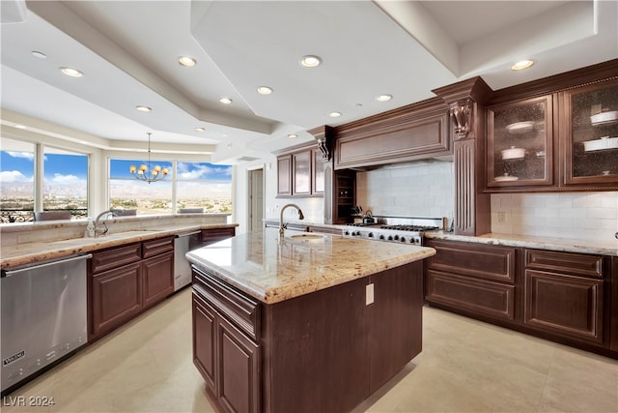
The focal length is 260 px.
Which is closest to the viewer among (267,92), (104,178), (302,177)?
(267,92)

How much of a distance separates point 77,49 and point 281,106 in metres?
1.89

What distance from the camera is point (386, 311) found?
1616 millimetres

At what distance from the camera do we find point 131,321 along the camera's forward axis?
8.98 feet

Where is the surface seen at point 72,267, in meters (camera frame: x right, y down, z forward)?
(-1.88, 0.48, 2.07)

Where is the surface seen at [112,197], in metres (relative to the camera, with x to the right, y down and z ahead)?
(-5.69, -0.25, 7.54)

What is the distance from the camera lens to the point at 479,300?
265 centimetres

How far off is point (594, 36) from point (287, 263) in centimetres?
260

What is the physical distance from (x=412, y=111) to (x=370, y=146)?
0.73 m

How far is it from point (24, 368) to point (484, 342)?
11.6 ft

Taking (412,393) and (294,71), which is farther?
(294,71)

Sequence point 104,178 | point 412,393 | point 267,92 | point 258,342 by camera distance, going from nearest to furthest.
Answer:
point 258,342, point 412,393, point 267,92, point 104,178

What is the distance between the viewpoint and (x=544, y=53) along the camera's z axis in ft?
6.66

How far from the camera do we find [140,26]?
7.06 ft

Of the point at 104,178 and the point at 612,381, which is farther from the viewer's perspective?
the point at 104,178

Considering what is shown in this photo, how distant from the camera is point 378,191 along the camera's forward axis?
4195 millimetres

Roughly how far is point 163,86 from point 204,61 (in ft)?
2.47

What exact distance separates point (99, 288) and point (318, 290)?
2.21 metres

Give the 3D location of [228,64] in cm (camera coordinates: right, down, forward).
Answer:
(-69, -121, 221)

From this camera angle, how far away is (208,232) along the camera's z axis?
405 centimetres

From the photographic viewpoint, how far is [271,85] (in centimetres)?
263

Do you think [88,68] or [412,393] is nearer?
[412,393]

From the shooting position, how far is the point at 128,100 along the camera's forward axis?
3.11 m
